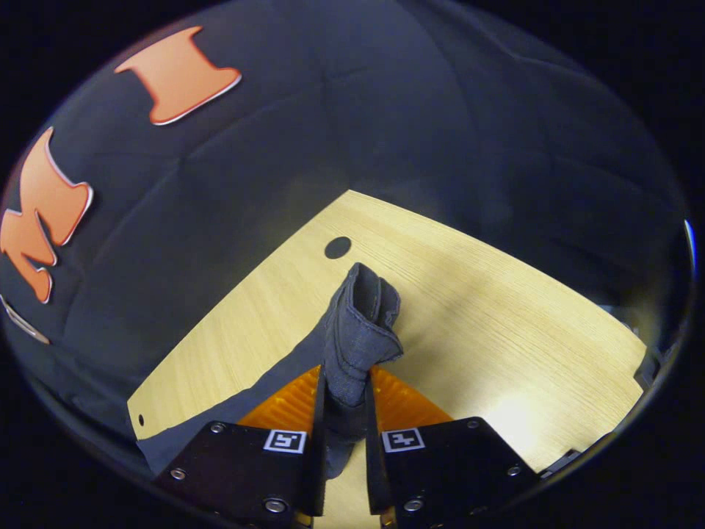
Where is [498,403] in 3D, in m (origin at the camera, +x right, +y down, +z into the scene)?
(0.160, 0.166, 0.174)

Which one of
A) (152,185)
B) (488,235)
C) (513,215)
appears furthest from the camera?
(488,235)

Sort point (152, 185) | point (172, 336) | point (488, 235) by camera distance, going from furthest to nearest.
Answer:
point (488, 235) > point (172, 336) > point (152, 185)

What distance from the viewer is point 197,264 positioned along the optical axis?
0.410m

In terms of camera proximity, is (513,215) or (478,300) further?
(513,215)

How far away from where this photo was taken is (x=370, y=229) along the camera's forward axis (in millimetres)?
456

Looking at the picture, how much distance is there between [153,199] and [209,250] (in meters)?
0.171

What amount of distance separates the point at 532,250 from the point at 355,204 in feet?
2.033

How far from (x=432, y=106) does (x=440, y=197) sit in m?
0.320

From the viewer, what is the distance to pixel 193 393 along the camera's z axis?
0.330 m

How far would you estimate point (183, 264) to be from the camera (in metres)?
0.385

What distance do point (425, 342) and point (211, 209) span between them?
43.1 centimetres

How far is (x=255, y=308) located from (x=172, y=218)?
0.254m

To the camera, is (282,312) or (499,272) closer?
(499,272)

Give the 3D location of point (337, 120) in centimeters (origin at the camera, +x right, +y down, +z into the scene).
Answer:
(-2.7, -35.0, 41.9)

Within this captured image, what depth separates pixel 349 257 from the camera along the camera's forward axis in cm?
42.4

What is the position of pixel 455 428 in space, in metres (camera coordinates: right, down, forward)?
(0.040, 0.069, 0.061)

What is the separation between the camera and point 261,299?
43.6 centimetres

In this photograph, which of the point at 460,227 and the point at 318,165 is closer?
the point at 318,165

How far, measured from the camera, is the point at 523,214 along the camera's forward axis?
0.553 meters

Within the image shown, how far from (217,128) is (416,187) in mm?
567

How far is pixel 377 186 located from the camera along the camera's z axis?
60.6 cm

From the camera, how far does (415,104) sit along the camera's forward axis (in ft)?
1.470
